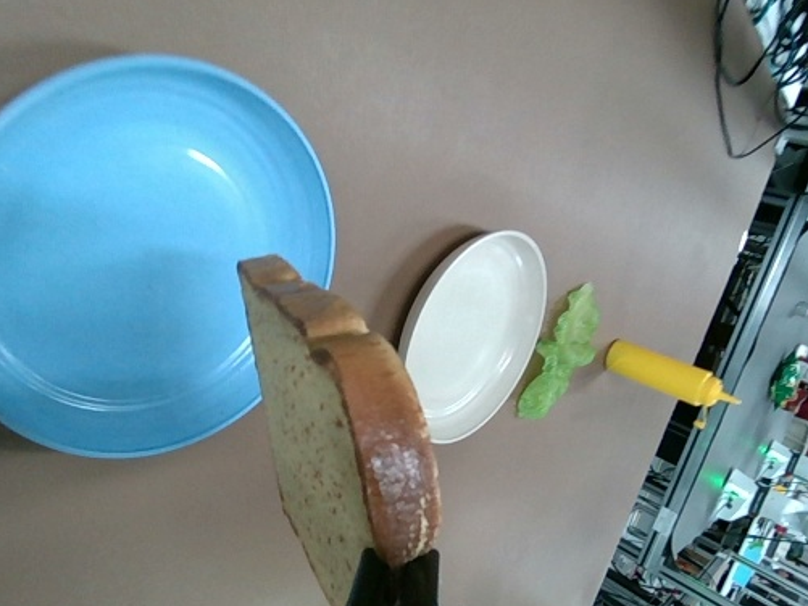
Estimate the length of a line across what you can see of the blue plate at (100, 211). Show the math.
Physical size ≈ 19.3 cm
Edge pixels: (17, 430), (232, 74)
Size in pixels = √((232 - 17)² + (430 - 74)²) = 416 px
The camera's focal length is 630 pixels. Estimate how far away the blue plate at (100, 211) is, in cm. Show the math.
Distance from the camera = focal length × physical size / size in pixels = 630 × 19.3 / 416 = 29.2 cm
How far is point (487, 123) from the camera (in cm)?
49.1
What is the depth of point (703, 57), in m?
0.77
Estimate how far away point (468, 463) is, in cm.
68.4
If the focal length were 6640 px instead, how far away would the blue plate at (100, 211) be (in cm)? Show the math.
Distance from the camera = focal length × physical size / size in pixels = 6640 × 19.3 / 416 = 308.1 cm
